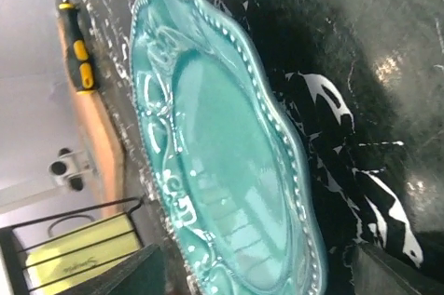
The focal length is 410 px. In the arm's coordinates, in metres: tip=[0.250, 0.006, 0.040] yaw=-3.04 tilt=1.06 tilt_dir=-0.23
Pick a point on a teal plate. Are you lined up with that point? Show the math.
Teal plate: pixel (233, 183)
Going straight down, the gripper lands at: (332, 219)
Error right in the image ~ -0.074 m
Error up in the image ~ -0.020 m (as if seen from straight overhead; perspective puts the point's pixel above the landing spot)
Image right, in the arm's axes = (cos(yaw), sin(yaw)) = (cos(-3.04), sin(-3.04)) = (-0.995, -0.101)
Image up, in the arm's axes = (-sin(yaw), cos(yaw)) = (0.101, -0.995)
Move = error right * image right + error up * image up = -0.074 * (-0.995, -0.101) + (-0.020) * (0.101, -0.995) = (0.072, 0.027) m
New position = tip + move = (0.250, 0.006) + (0.072, 0.027) = (0.322, 0.033) m
Distance to move = sqrt(0.072**2 + 0.027**2) = 0.077 m
Lined up (within 0.02 m)? 0.077 >= 0.02, so no
